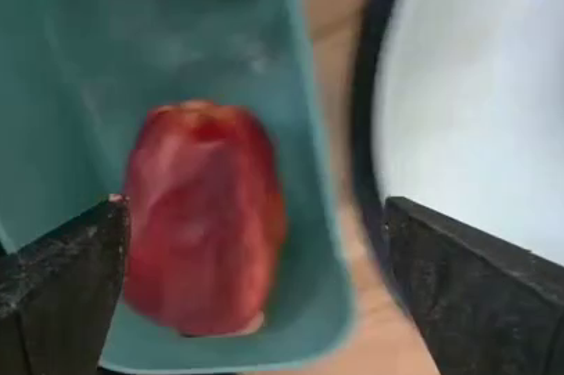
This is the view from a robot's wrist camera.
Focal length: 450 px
**Must the end effector translate rightward to align with the teal dish at (x=49, y=50)? True or false?**
false

**Robot, how far are your fingertips from the dark red fruit at (x=203, y=216) (centimeters)?**
roughly 4.6 cm

**What's the approach-axis offset to the teal dish at (x=49, y=50) from the fingertips (centimeters)?**
roughly 7.6 cm

**Looking through the wrist camera, do I go up or down to face the teal dish at (x=49, y=50) head-on?**
up

